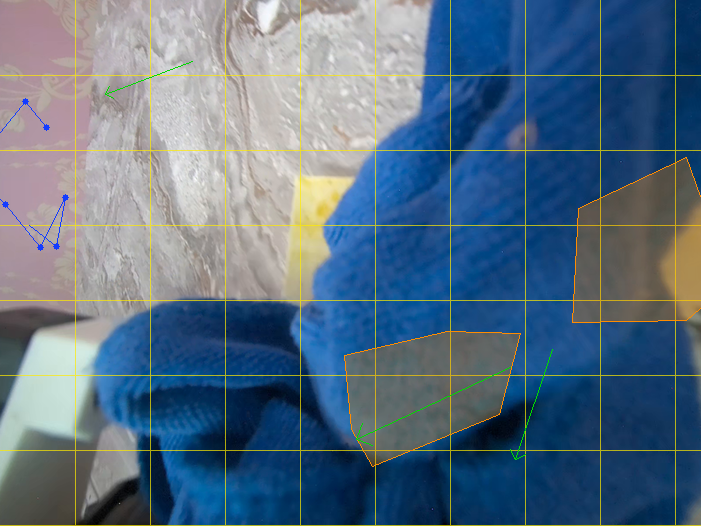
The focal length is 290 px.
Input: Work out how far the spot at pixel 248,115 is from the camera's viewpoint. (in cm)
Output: Around 17.2 centimeters
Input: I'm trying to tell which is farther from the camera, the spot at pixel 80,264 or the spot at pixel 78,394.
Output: The spot at pixel 80,264
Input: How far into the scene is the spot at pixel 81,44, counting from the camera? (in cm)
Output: Around 45.4 centimeters
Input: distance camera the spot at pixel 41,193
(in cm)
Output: Around 44.4 centimeters
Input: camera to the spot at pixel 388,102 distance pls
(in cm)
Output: Around 11.4 centimeters
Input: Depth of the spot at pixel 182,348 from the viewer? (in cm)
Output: Around 6.9 centimeters
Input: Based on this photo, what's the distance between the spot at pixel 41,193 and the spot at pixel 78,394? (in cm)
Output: Around 51.0 centimeters
